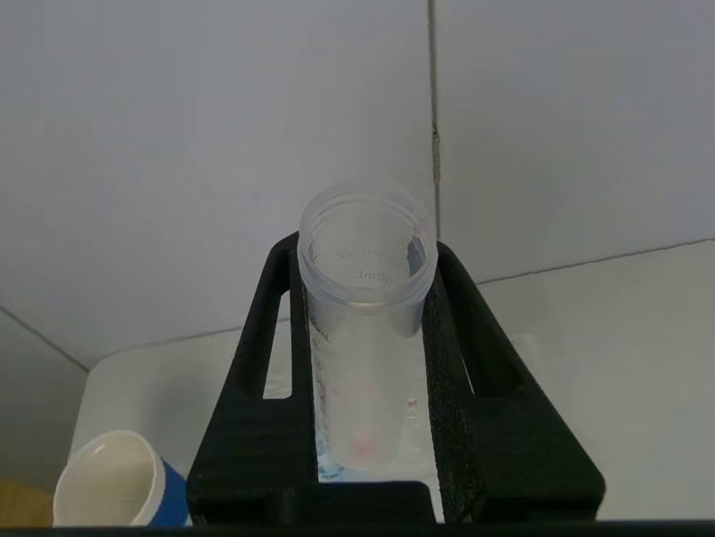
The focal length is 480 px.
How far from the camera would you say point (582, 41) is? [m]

0.299 m

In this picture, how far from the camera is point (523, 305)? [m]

0.483 m

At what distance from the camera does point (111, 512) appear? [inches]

14.0 in

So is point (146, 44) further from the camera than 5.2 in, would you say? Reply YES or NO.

YES

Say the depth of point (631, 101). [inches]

13.3 in

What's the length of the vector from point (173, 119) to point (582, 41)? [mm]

262 mm

